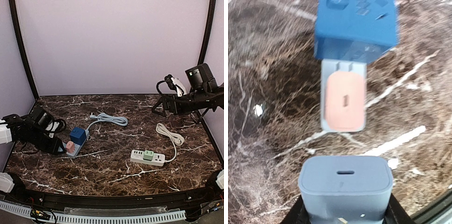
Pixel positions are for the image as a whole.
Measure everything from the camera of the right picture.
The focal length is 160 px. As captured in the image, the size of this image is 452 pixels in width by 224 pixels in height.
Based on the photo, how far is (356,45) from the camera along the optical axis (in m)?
0.107

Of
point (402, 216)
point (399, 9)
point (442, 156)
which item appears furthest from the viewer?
point (442, 156)

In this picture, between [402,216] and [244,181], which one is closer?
[402,216]

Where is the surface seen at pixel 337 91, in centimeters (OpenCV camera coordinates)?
(-0.2, -1.5, 11.2)

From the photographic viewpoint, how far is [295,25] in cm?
17.1

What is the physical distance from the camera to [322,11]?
92mm

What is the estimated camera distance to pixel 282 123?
0.570 ft

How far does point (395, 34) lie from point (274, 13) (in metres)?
0.154

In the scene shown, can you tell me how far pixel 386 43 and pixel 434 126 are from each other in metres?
0.167

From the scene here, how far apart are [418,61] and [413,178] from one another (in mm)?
169

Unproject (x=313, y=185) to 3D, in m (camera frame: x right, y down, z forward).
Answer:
(-0.011, 0.031, 0.062)

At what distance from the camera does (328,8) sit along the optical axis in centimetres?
9.3

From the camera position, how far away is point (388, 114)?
19.4 cm

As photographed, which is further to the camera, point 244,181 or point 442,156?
point 442,156

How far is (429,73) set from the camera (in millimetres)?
204

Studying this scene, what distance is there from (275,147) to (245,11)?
181mm

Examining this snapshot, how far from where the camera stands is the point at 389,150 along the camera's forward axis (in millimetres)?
197

